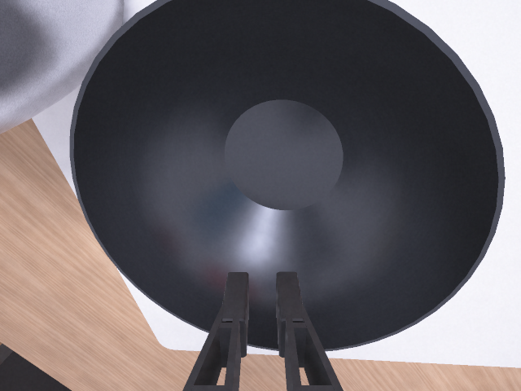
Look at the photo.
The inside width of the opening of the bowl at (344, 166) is 185 mm.
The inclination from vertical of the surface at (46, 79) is 7°.
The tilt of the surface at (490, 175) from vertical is 3°.
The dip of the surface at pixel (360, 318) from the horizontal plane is 77°.
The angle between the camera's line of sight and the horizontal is 58°.
